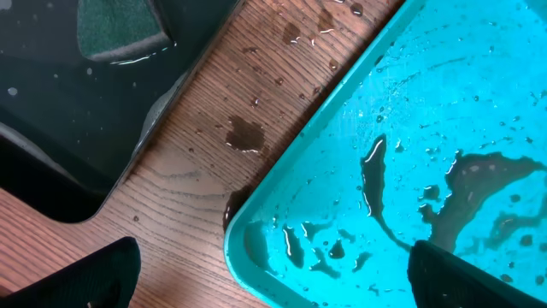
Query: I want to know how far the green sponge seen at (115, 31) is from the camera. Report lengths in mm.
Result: Roughly 166 millimetres
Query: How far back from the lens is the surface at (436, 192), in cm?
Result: Roughly 21.4 centimetres
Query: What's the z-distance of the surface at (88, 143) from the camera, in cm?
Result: Roughly 20.6 centimetres
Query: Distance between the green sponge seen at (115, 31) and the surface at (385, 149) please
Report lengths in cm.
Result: Roughly 19.7 centimetres
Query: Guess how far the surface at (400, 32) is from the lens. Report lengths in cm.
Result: Roughly 18.9 centimetres
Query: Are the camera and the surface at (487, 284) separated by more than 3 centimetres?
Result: Yes
